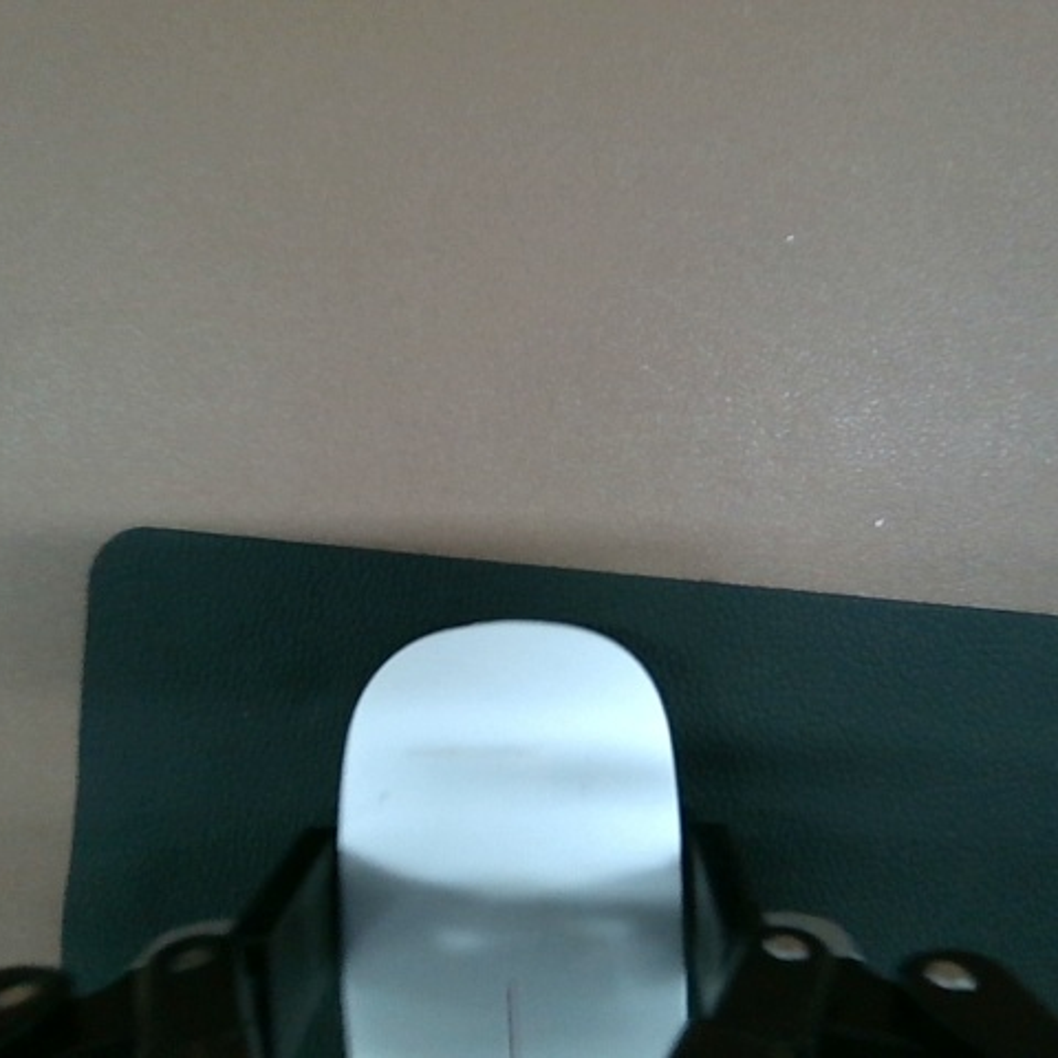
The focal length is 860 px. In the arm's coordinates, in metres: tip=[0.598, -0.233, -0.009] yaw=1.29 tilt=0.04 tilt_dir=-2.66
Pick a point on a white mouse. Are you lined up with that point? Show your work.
White mouse: at (512, 748)
Where the gripper would land: (517, 861)
Offset right in the picture ≈ 0.001 m
Offset up in the picture ≈ 0.027 m
Picture right, in the arm's axes = (cos(yaw), sin(yaw)) = (cos(1.29), sin(1.29)) = (0.277, 0.961)
Picture up, in the arm's axes = (-sin(yaw), cos(yaw)) = (-0.961, 0.277)
Move = offset right × picture right + offset up × picture up = 0.001 × (0.277, 0.961) + 0.027 × (-0.961, 0.277) = (-0.026, 0.008) m
New position = tip + move = (0.598, -0.233) + (-0.026, 0.008) = (0.572, -0.225) m
Distance to move = √((-0.026)² + 0.008²) = 0.027 m
Lined up (within 0.02 m)? 0.027 ≥ 0.02, so no
